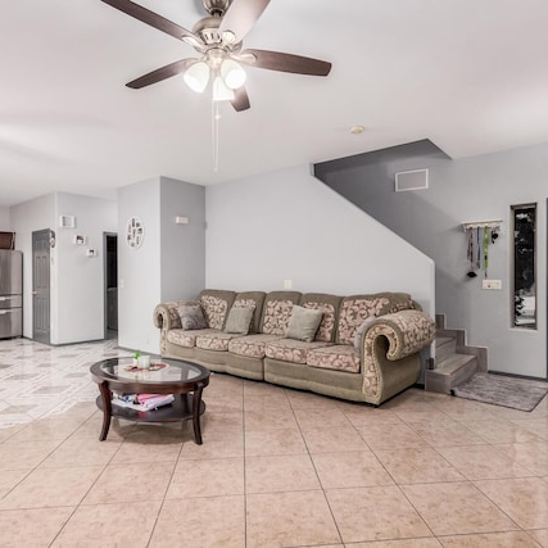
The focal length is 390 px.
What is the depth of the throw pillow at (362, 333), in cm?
365.0
